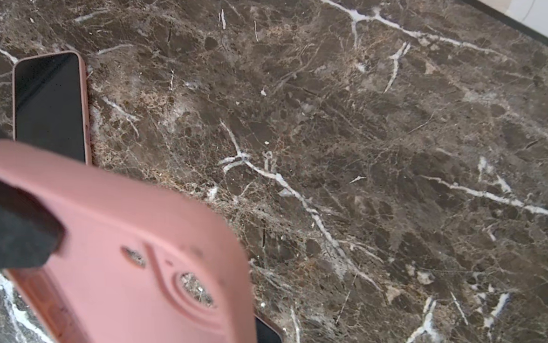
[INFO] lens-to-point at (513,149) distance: 36 cm
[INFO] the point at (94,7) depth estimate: 38 cm
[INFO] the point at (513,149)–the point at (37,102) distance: 51 cm
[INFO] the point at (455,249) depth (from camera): 32 cm
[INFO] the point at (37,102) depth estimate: 33 cm
